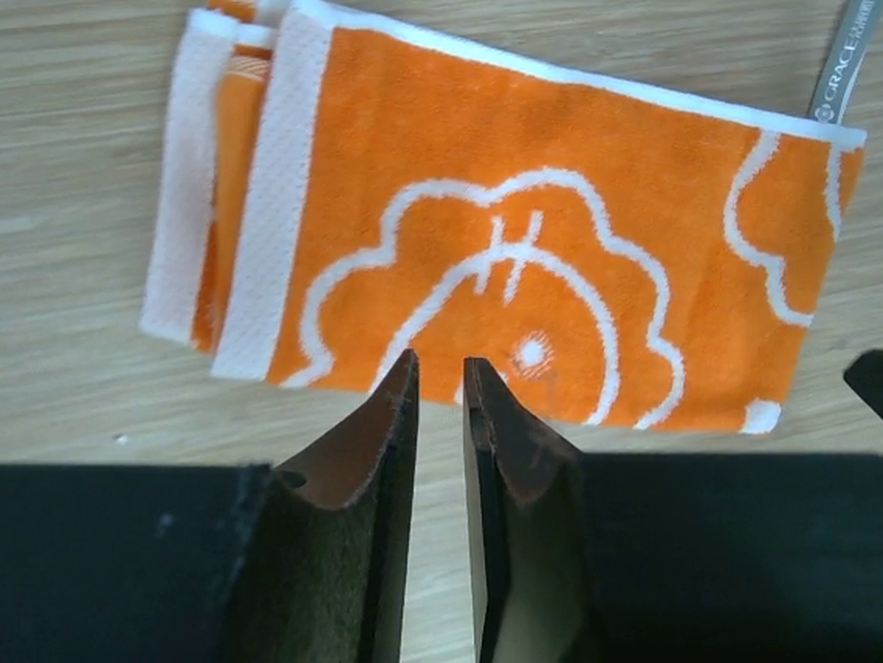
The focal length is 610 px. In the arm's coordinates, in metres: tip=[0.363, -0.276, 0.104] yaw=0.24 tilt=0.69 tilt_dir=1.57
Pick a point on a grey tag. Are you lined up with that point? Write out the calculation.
Grey tag: at (868, 0)
Spot straight below the gripper: (408, 304)
Error right in the picture ≈ 0.185 m
Error up in the picture ≈ 0.113 m
Picture right, in the arm's axes = (cos(yaw), sin(yaw)) = (cos(0.24), sin(0.24)) = (0.971, 0.238)
Picture up, in the arm's axes = (-sin(yaw), cos(yaw)) = (-0.238, 0.971)
Move = error right * picture right + error up * picture up = 0.185 * (0.971, 0.238) + 0.113 * (-0.238, 0.971) = (0.153, 0.154) m
Target = tip + move = (0.363, -0.276) + (0.153, 0.154) = (0.516, -0.122) m
Length of the move = sqrt(0.153^2 + 0.154^2) = 0.217 m
Lined up (within 0.02 m)? 0.217 >= 0.02, so no
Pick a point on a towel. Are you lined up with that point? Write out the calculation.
Towel: at (620, 240)
Spot straight below the gripper: (408, 304)
Error right in the picture ≈ 0.080 m
Error up in the picture ≈ 0.021 m
Picture right, in the arm's axes = (cos(yaw), sin(yaw)) = (cos(0.24), sin(0.24)) = (0.971, 0.238)
Picture up, in the arm's axes = (-sin(yaw), cos(yaw)) = (-0.238, 0.971)
Move = error right * picture right + error up * picture up = 0.080 * (0.971, 0.238) + 0.021 * (-0.238, 0.971) = (0.073, 0.039) m
Target = tip + move = (0.363, -0.276) + (0.073, 0.039) = (0.436, -0.237) m
Length of the move = sqrt(0.073^2 + 0.039^2) = 0.083 m
Lined up (within 0.02 m)? 0.083 >= 0.02, so no
